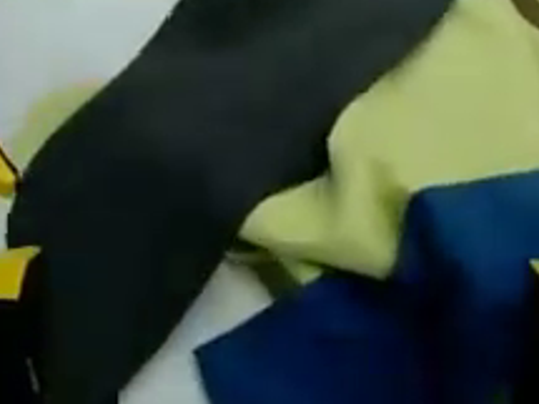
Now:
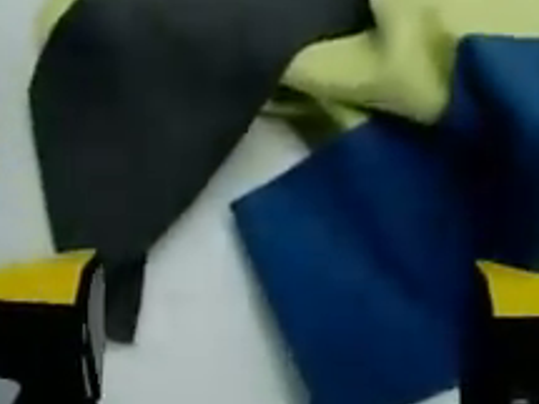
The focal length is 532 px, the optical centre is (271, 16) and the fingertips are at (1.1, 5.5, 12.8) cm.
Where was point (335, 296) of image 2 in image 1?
out of view
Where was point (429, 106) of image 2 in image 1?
[381, 263]
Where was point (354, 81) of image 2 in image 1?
[309, 238]
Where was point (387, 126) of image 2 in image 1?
[341, 281]
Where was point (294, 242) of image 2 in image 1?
[255, 387]
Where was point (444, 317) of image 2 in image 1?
out of view
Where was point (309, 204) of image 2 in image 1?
[270, 352]
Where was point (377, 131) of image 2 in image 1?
[331, 285]
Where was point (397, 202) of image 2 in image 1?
[352, 354]
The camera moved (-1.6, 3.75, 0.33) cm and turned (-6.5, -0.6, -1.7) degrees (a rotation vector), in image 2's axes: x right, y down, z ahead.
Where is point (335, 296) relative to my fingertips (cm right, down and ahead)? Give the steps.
Same point in image 1: out of view, so can't triangulate
Depth ~ 14.4 cm
Right of the camera ~ 1.9 cm
Down from the camera ~ 8.4 cm
Offset = (right, down, depth) - fingertips = (1.9, 8.4, 14.4) - (1.1, 5.5, 12.8) = (0.8, 2.9, 1.6) cm
Between the fingers? no
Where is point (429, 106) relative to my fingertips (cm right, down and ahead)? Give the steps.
Same point in image 1: (381, 263)
Lens distortion: too large to triangulate
Depth ~ 17.3 cm
Right of the camera ~ 5.4 cm
Down from the camera ~ 3.1 cm
Offset = (right, down, depth) - fingertips = (5.4, 3.1, 17.3) - (1.1, 5.5, 12.8) = (4.3, -2.4, 4.5) cm
Between the fingers? no
